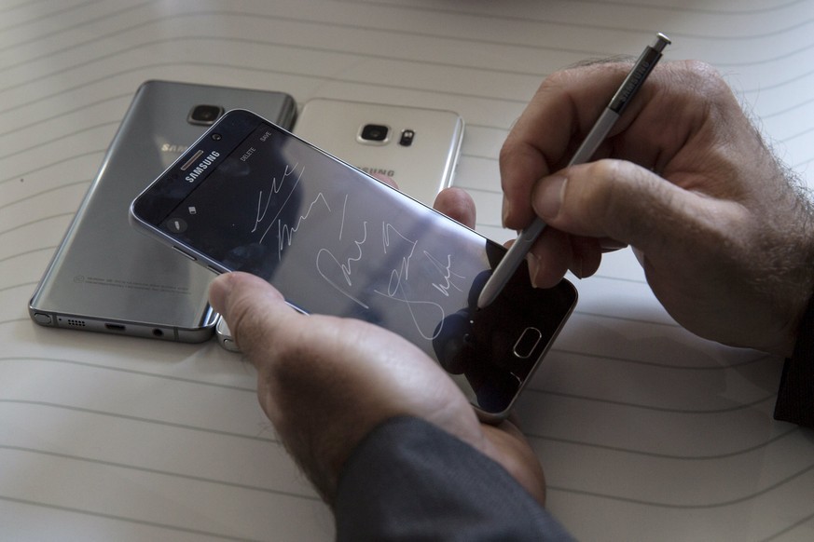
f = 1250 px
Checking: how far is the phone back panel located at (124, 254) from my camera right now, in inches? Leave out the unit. 18.6
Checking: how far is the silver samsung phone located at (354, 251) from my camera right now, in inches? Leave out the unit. 17.6
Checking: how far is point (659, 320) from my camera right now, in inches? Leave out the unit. 18.3
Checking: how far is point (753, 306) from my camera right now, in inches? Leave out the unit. 16.9
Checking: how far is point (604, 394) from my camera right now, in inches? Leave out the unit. 17.5
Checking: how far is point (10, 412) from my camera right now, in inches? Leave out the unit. 17.5
